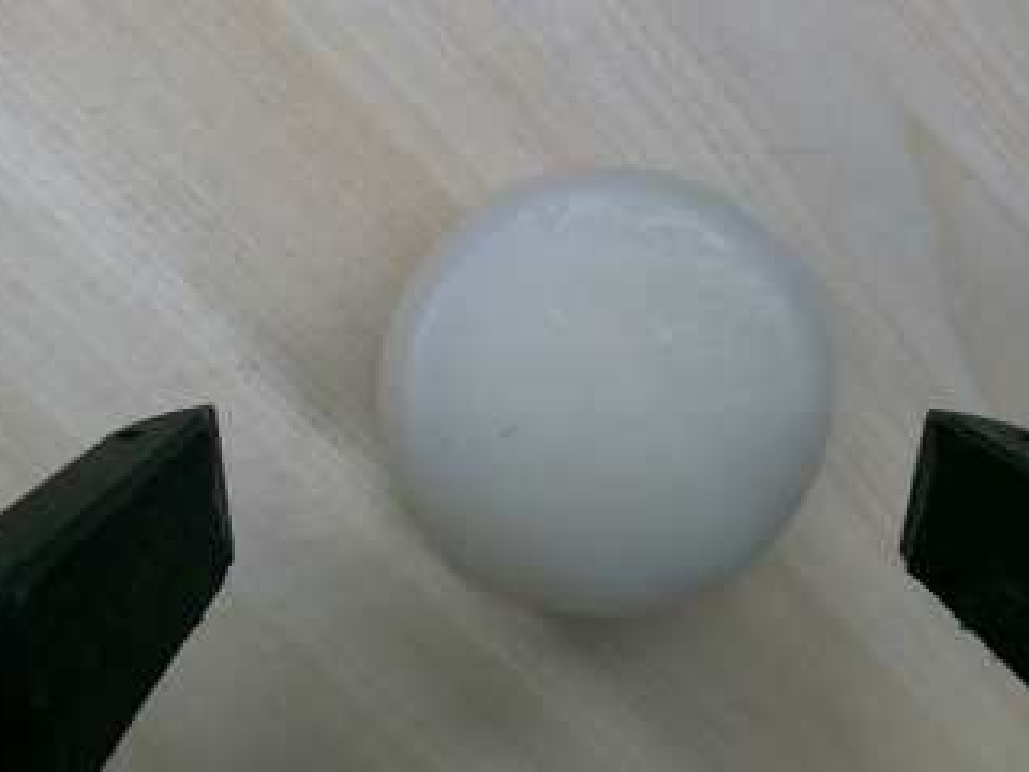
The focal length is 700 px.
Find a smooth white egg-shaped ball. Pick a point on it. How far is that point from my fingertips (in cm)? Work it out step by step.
Where the fingertips would meet: at (559, 426), depth ≈ 11.2 cm
Smooth white egg-shaped ball: at (606, 352), depth ≈ 9.1 cm
Forward = object depth - fingertip depth = 9.1 - 11.2 = -2.1 cm
Right of the fingertips ≈ 0.4 cm
Down from the fingertips ≈ -1.1 cm
Total distance = √(forward² + right² + down²) = √((-2.1)² + 0.4² + (-1.1)²) = 2.4 cm
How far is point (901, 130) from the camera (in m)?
0.125
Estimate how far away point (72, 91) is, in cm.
12.0
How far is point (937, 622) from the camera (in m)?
0.140
